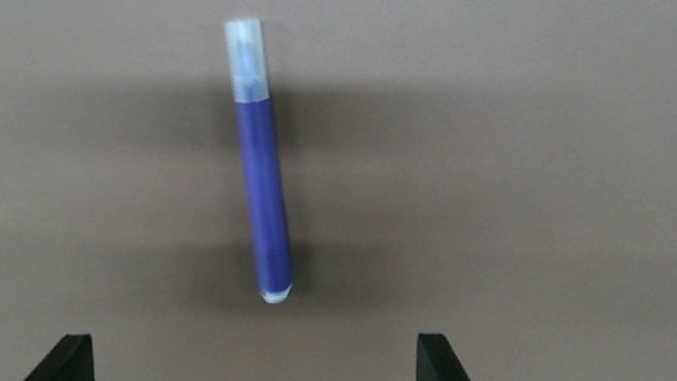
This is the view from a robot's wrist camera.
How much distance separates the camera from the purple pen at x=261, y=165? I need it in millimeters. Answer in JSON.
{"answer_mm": 245}
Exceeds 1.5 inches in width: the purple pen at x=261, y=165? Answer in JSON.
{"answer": false}
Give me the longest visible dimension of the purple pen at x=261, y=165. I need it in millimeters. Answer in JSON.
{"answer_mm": 130}
